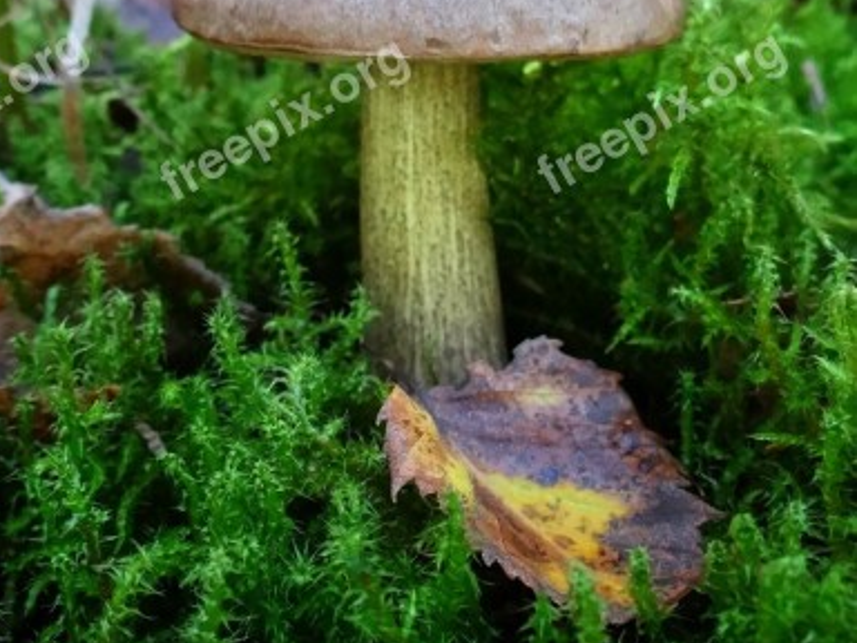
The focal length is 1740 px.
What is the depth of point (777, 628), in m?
0.20
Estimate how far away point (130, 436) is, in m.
0.24
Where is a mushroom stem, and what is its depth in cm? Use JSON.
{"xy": [429, 228], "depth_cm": 26.4}
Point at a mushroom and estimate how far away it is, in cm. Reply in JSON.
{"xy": [429, 3], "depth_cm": 22.2}
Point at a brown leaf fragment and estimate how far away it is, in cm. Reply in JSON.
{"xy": [550, 476], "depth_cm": 23.0}
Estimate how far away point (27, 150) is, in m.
0.30
